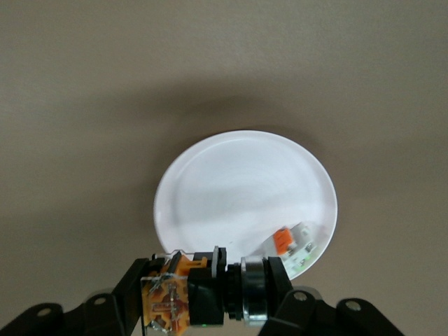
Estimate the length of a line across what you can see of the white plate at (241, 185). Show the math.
Real span ≈ 18.4 cm
Opposite edges: (159, 185), (337, 209)
Span in pixels = √((337 - 159)² + (209 - 185)²) = 180 px
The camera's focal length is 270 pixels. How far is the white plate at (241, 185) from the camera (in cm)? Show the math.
Distance = focal length × real span / span in pixels = 270 × 18.4 / 180 = 27.6 cm
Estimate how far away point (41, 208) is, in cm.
29.8
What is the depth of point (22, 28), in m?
0.237
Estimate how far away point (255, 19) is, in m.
0.233
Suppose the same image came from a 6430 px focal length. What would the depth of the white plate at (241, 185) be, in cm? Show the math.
Distance = focal length × real span / span in pixels = 6430 × 18.4 / 180 = 657.3 cm
